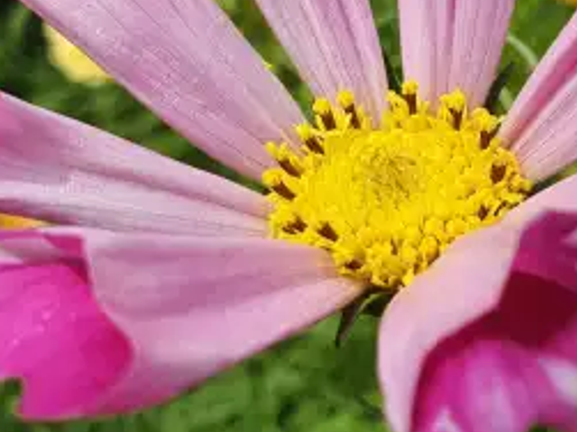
What would you say the width of the yellow disc floret at (391, 182) is? Answer: around 19mm
For the pink petal at (125, 313) and the yellow disc floret at (391, 182), whose distance to the camera is larger? Answer: the yellow disc floret
